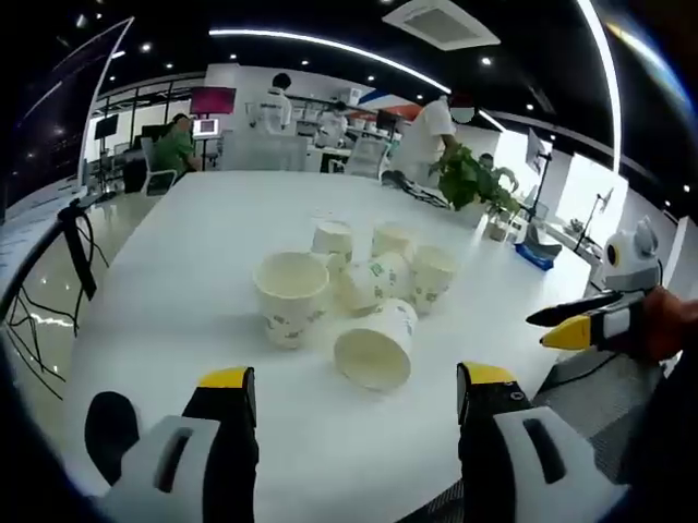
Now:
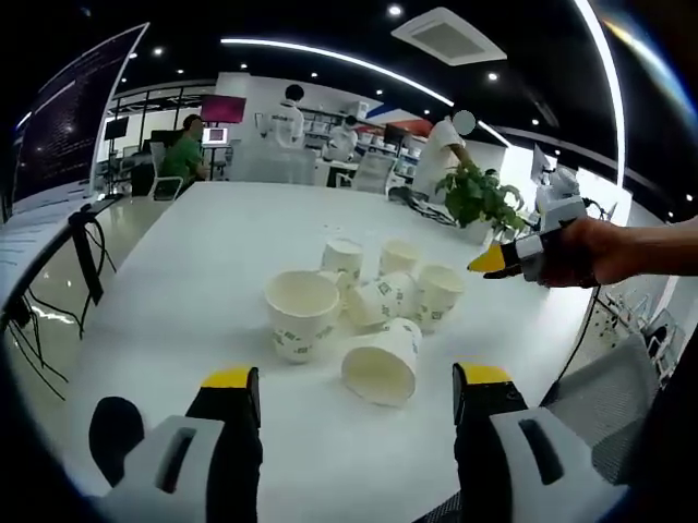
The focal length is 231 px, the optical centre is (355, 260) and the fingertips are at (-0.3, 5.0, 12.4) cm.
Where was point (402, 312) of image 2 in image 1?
[396, 293]
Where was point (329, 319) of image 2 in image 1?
[321, 303]
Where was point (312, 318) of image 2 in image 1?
[302, 300]
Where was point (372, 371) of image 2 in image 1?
[366, 354]
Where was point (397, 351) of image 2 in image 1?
[391, 333]
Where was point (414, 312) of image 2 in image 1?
[409, 293]
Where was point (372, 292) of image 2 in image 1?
[365, 274]
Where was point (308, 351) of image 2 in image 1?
[299, 335]
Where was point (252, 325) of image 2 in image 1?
[242, 311]
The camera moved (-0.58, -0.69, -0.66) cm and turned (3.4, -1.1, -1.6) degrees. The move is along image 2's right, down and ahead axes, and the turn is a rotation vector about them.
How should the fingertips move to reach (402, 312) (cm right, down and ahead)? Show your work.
In image 1: (396, 293)
Lens distortion: small
With the camera's turn undone = (396, 293) rotated by (-3.4, 1.1, 1.6) degrees = (400, 308)
Parallax in y = 308 - 312 = -4 px, too small to triangulate
Depth by eye ≈ 30.3 cm
Right of the camera ≈ 6.5 cm
Down from the camera ≈ 7.0 cm
From the fingertips = (right, down, depth) - fingertips = (6.5, 7.0, 30.3) - (-0.3, 5.0, 12.4) = (6.8, 2.0, 17.9) cm
Is that point where the fingertips would close? no
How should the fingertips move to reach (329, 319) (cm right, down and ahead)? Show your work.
In image 1: (321, 303)
Lens distortion: small
With the camera's turn undone = (321, 303) rotated by (-3.4, 1.1, 1.6) degrees = (324, 316)
Parallax in x = 324 - 329 = -5 px, too small to triangulate
Depth by eye ≈ 21.5 cm
Right of the camera ≈ -2.4 cm
Down from the camera ≈ 5.7 cm
From the fingertips = (right, down, depth) - fingertips = (-2.4, 5.7, 21.5) - (-0.3, 5.0, 12.4) = (-2.1, 0.7, 9.1) cm
Is that point where the fingertips would close? no
